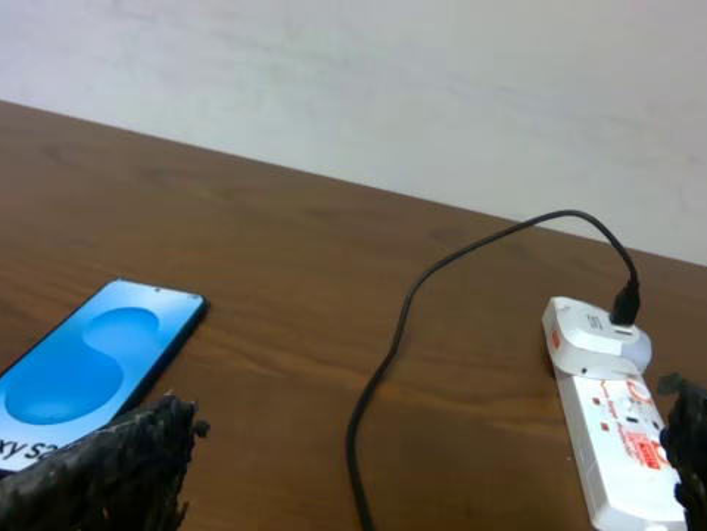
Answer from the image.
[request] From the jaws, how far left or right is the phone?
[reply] Left by 0.193 meters
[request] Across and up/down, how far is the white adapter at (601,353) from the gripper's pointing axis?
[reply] Right by 0.122 meters, down by 0.117 meters
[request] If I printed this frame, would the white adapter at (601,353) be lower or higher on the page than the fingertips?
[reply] Higher
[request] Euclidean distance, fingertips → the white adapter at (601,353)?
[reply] 0.258 meters
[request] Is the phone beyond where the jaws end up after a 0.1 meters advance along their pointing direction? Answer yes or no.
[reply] Yes
